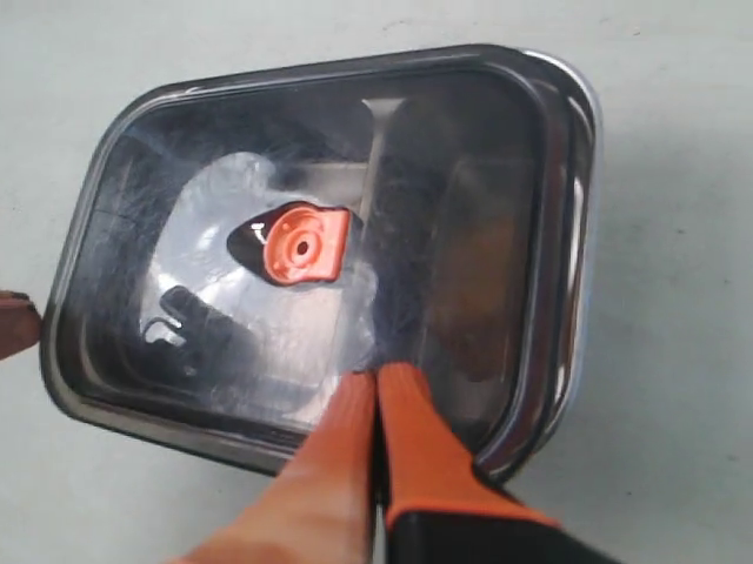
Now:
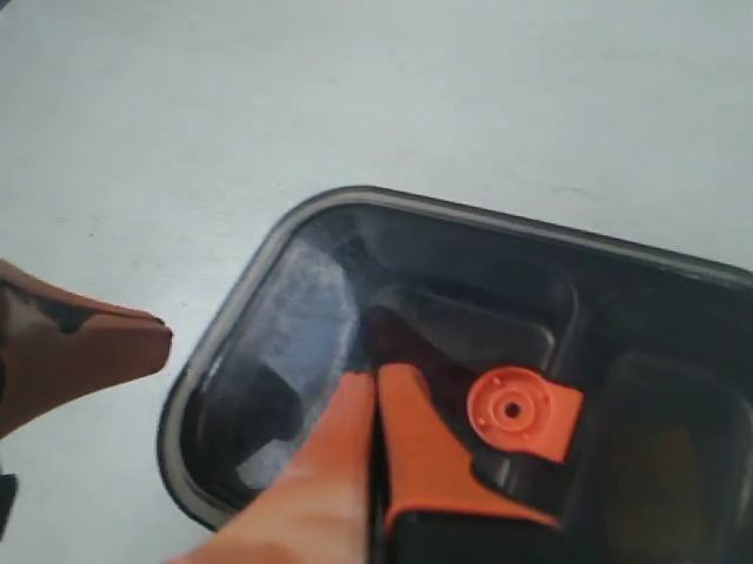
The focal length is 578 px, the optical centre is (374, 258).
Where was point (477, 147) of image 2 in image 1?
[307, 18]
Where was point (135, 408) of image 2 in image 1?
hidden
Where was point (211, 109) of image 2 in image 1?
[78, 68]
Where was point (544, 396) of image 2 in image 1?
[320, 225]
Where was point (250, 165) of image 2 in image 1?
[119, 108]
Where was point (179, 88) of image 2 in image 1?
[49, 58]
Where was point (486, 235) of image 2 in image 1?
[267, 94]
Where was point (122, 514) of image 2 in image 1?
[76, 444]
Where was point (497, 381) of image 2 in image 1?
[285, 226]
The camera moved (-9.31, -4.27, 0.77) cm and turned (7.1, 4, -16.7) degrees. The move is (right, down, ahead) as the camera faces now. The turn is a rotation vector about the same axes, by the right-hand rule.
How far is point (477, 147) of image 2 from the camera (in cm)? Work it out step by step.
In image 1: (307, 18)
Lens distortion: small
With the camera's turn undone = (307, 18) rotated by (-7.1, -4, 16.7) degrees = (329, 82)
Parallax in x = 329 - 477 = -148 px
Pixels from centre = 329 - 374 = -45 px
Depth = (focal length · move right - pixels from centre · move ahead) / parallax = (578 · (-9.31) - (-45) · 0.77) / (-148) = (-5381.18 - (-34.65)) / (-148) = -5346.53 / (-148) = 36.1 cm
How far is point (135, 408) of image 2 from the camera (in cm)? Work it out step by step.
In image 1: hidden, so can't triangulate
Estimated depth ≈ 33.5 cm
